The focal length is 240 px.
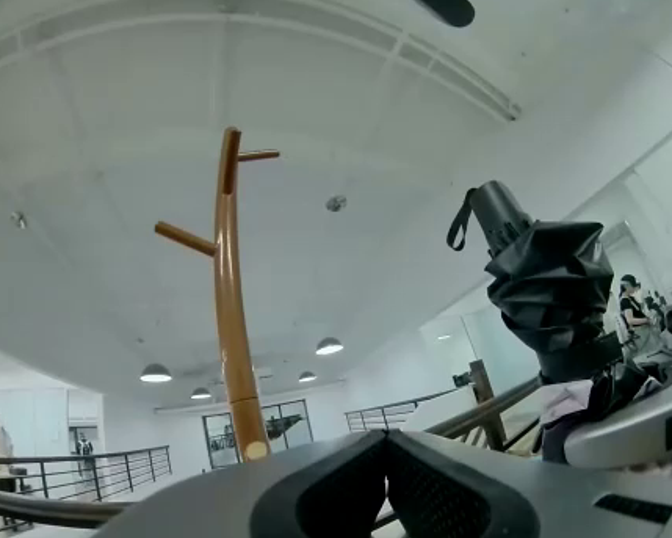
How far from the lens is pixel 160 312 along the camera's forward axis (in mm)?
3829

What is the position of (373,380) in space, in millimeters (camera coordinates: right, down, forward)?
(856, 2688, 5260)

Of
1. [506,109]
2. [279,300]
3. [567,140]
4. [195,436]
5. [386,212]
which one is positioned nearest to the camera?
[567,140]

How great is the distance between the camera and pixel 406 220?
361.3 centimetres

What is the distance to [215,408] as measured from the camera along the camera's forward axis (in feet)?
19.88

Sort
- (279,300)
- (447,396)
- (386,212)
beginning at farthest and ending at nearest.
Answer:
(279,300) > (386,212) > (447,396)

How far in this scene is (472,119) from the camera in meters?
2.25

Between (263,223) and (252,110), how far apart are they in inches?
56.52

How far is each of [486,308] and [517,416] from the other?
2.49 meters

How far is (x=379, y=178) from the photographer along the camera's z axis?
9.480ft

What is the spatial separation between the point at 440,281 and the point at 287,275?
8.313ft

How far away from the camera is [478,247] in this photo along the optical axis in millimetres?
2652

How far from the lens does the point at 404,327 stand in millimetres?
4124

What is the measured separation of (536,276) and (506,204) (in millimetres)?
64

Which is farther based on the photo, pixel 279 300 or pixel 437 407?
pixel 279 300

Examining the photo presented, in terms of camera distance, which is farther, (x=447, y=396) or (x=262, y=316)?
(x=262, y=316)

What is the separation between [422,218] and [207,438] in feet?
25.76

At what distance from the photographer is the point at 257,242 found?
11.259ft

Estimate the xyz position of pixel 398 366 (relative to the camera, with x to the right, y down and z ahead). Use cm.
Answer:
(131.0, 207.8, 465.1)

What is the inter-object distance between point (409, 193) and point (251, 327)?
4.36 m

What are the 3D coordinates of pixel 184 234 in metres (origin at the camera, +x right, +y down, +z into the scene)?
(-0.194, -0.048, 0.292)

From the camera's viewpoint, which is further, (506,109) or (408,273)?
(408,273)

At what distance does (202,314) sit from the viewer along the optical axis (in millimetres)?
4255
